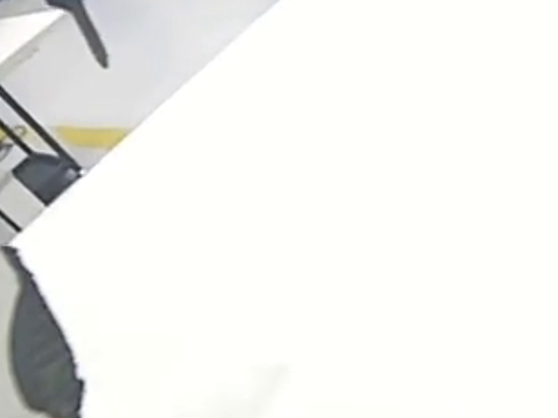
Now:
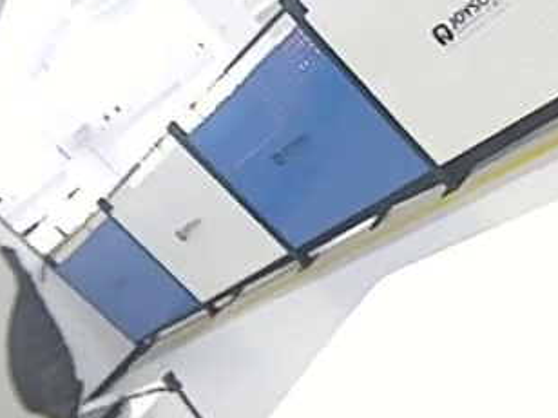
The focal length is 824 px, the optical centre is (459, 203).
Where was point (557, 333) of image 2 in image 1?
out of view
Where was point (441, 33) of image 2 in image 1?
out of view
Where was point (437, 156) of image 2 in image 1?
out of view
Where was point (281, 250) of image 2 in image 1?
out of view
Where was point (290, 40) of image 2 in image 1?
out of view
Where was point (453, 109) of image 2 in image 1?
out of view
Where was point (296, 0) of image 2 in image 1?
out of view
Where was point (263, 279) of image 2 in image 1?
out of view
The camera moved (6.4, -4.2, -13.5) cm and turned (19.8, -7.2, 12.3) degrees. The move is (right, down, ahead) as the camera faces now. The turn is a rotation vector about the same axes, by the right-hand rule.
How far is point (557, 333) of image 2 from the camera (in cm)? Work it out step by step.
Same point in image 1: out of view, so can't triangulate
Depth by eye ≈ 52.3 cm
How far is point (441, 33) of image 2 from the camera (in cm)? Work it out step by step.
Same point in image 1: out of view, so can't triangulate
Depth by eye ≈ 307.3 cm
